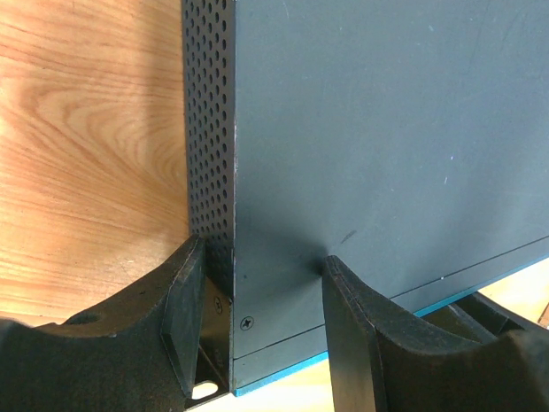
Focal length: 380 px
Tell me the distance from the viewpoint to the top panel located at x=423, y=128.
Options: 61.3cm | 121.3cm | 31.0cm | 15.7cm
15.7cm
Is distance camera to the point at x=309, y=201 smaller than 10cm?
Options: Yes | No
No
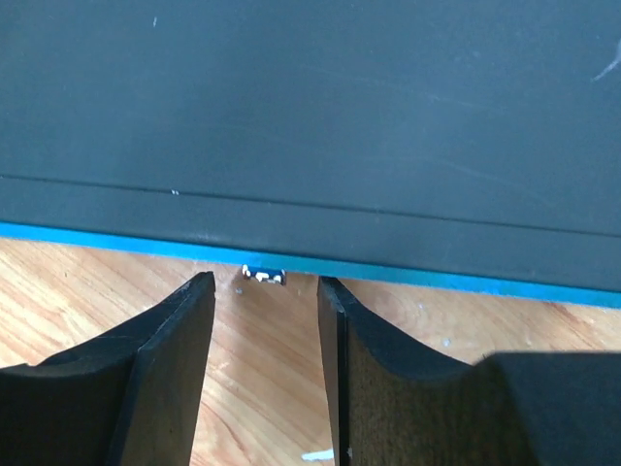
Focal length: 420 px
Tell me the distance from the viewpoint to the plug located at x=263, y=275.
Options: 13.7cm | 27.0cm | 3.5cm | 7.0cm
13.7cm
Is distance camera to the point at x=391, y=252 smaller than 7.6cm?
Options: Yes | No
No
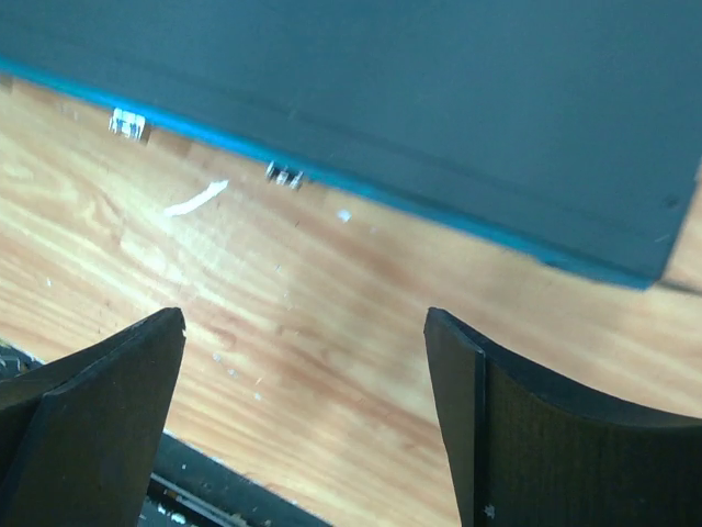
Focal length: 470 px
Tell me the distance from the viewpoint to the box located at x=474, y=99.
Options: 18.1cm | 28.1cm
18.1cm
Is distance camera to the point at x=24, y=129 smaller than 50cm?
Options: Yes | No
Yes
